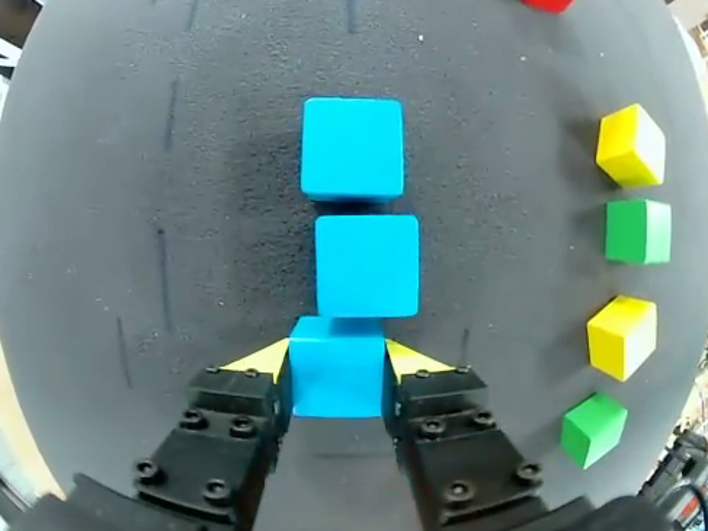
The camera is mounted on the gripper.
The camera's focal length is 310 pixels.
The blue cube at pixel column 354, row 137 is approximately 2.9cm in width.
